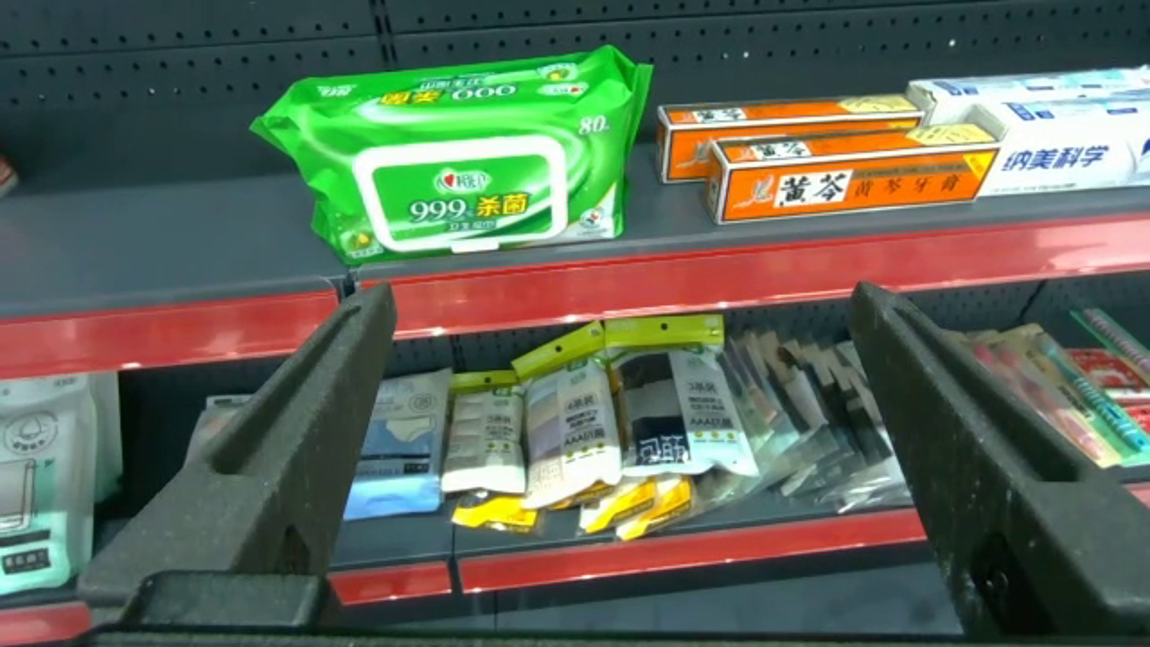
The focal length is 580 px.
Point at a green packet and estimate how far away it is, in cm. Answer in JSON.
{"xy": [460, 159], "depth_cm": 31.6}
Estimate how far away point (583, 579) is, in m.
0.74
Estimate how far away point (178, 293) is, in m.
0.37
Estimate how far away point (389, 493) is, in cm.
70.2
